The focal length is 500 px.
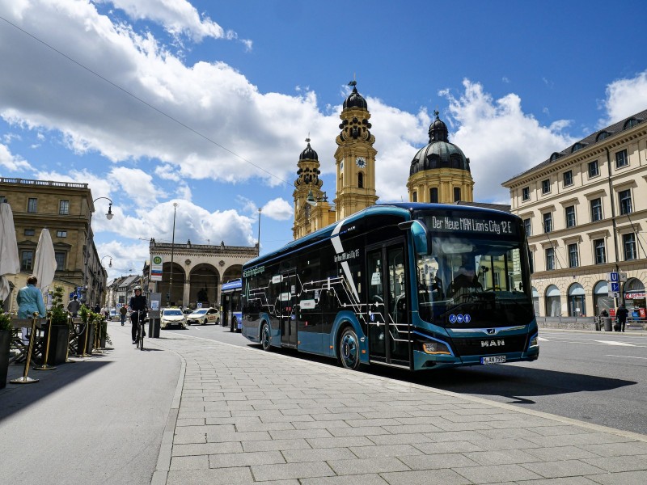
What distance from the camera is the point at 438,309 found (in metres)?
8.11

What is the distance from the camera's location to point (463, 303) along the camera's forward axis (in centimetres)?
820

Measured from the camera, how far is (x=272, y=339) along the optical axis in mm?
15195

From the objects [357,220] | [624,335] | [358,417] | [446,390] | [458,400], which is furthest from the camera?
[624,335]

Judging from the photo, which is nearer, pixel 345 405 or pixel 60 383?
pixel 345 405

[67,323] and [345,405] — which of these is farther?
[67,323]

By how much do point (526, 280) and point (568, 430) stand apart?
14.0 ft

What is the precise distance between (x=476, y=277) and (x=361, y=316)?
2521 mm

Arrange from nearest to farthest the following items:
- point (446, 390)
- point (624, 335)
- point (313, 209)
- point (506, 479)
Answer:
1. point (506, 479)
2. point (446, 390)
3. point (624, 335)
4. point (313, 209)

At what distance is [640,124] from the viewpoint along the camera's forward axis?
118 ft

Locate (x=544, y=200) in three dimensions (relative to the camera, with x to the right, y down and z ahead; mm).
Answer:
(20292, -3821, 46125)

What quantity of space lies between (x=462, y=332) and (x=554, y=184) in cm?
4185

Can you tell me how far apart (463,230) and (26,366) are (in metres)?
7.60

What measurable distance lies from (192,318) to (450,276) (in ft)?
129

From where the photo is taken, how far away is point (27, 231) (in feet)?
210

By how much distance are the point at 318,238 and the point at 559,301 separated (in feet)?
125

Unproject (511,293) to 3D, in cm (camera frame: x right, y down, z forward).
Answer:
(323, 88, 864)

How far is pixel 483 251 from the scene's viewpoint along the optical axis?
8711 mm

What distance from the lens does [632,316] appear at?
34.2 m

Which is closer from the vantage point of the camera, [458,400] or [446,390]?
[458,400]

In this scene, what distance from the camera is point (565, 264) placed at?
43281 millimetres

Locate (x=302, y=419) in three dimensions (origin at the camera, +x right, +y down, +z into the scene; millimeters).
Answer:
(-224, 1925, 5453)

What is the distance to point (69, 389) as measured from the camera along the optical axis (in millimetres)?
7699
